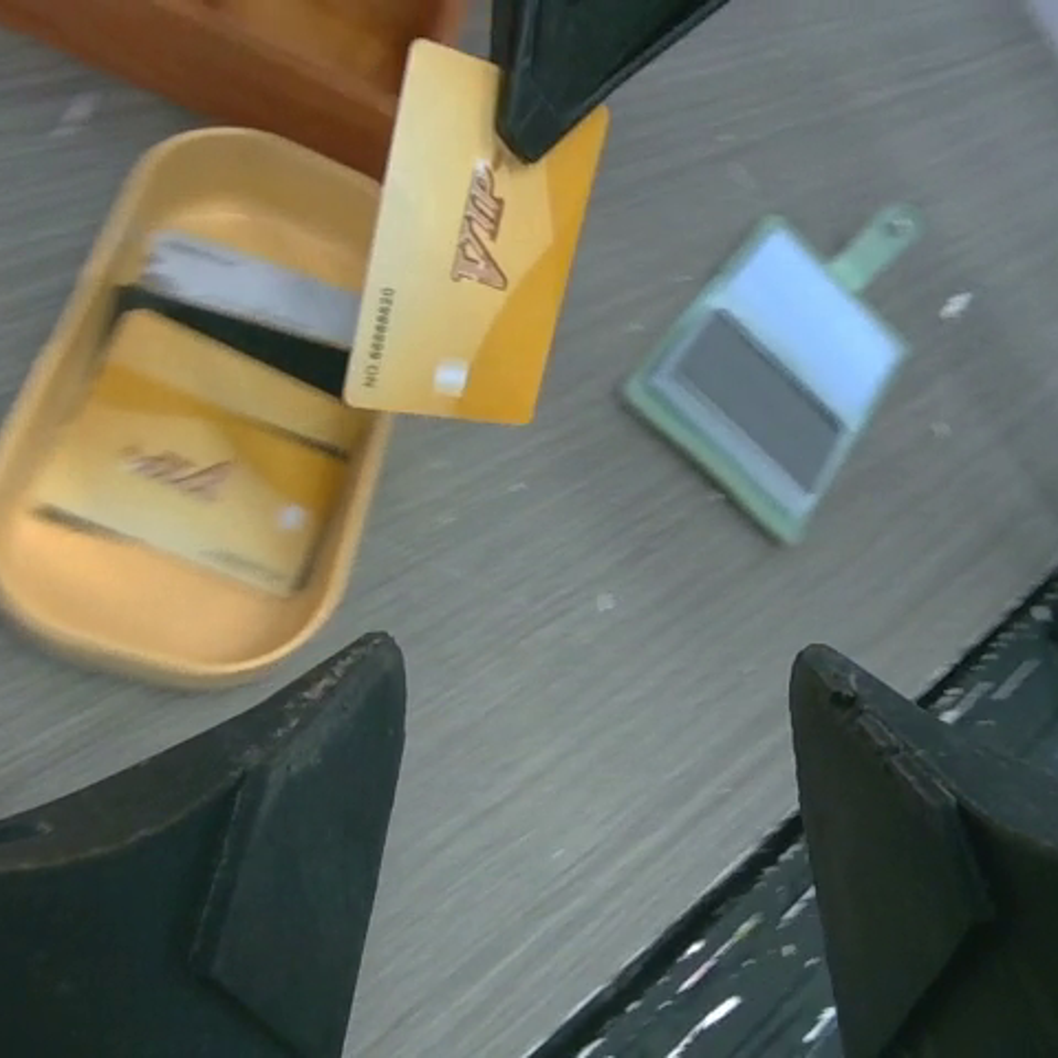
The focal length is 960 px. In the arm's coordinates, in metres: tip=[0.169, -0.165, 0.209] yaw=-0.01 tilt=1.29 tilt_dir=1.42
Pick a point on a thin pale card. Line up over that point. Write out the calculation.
Thin pale card: at (481, 210)
Where the gripper would land: (336, 792)
Error right in the image ≈ -0.009 m (as if seen from straight overhead; perspective puts the point's pixel right of the landing spot)
Error up in the image ≈ 0.119 m
Image right, in the arm's axes = (cos(yaw), sin(yaw)) = (cos(-0.01), sin(-0.01)) = (1.000, -0.010)
Image up, in the arm's axes = (-sin(yaw), cos(yaw)) = (0.010, 1.000)
Move = error right · image right + error up · image up = -0.009 · (1.000, -0.010) + 0.119 · (0.010, 1.000) = (-0.008, 0.119) m
Target = tip + move = (0.169, -0.165) + (-0.008, 0.119) = (0.161, -0.046) m
Distance to move = √((-0.008)² + 0.119²) = 0.119 m
Already lined up (within 0.02 m)? 0.119 ≥ 0.02, so no
